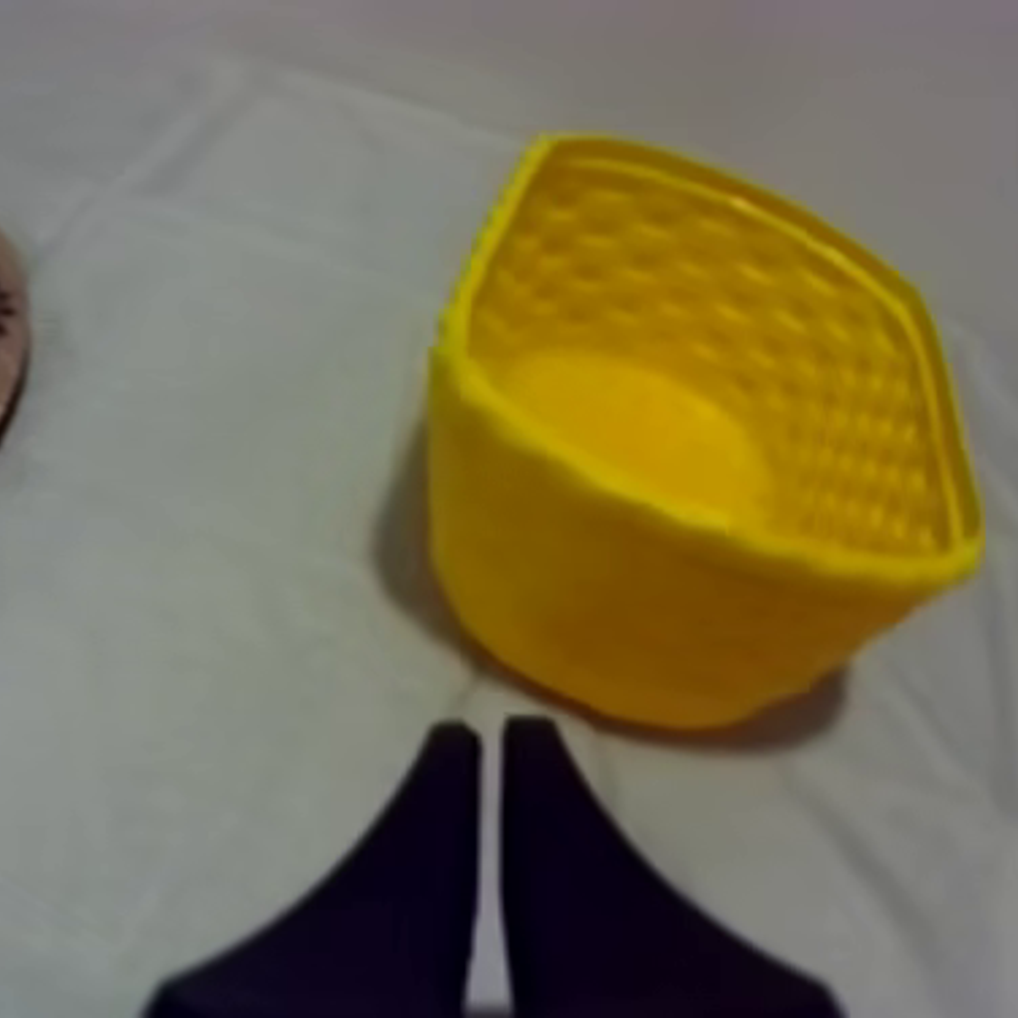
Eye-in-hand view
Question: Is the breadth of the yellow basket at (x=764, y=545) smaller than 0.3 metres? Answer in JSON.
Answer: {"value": true}

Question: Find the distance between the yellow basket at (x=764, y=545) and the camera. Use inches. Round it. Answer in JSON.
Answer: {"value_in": 11}

